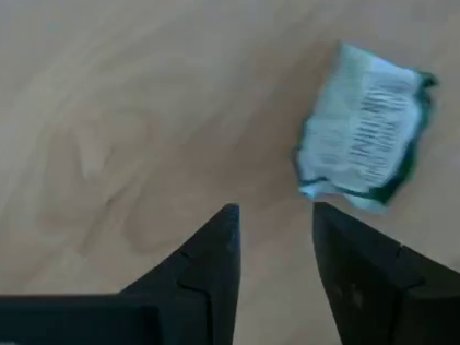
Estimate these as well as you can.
Input: In image terms, is the green-and-white Stevia packet left of the end effector?
A: Yes
B: No
Output: B
Input: how much further forward from the gripper tips to the green-and-white Stevia packet
In cm, please.
Output: 0.5cm
